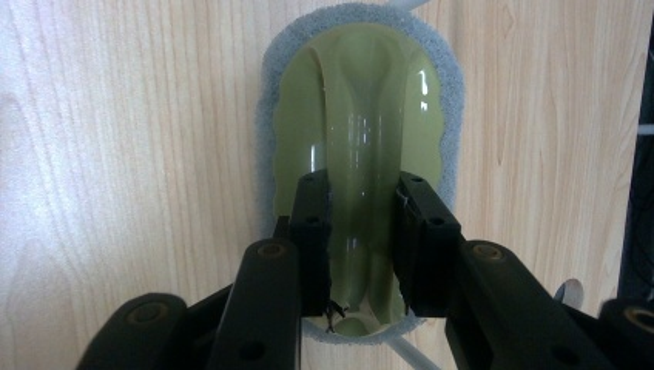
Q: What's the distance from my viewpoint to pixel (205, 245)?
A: 173mm
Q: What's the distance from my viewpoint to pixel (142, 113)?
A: 152mm
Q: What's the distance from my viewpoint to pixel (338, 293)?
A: 97mm
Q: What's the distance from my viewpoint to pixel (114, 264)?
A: 156mm
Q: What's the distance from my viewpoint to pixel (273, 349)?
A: 49mm
